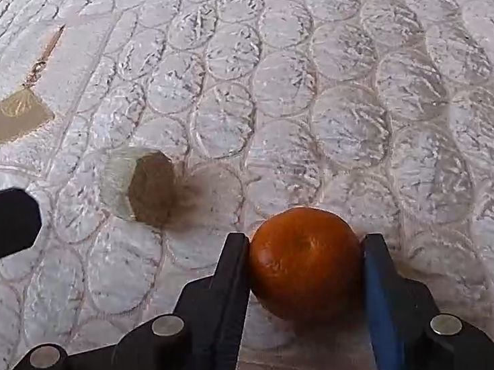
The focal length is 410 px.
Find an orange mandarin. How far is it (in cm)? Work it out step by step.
Position in the image: (305, 266)
Edge pixels: (248, 265), (361, 267)
Span in pixels = √((361 - 248)² + (267 - 265)²) = 113 px
Actual span ≈ 3.0 cm
Depth = focal length × actual span / span in pixels = 410 × 3.0 / 113 = 10.9 cm
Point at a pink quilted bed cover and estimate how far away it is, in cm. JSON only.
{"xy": [427, 101], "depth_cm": 16.8}
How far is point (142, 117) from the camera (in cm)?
18.6
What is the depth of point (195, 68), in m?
0.202
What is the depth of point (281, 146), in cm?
16.4
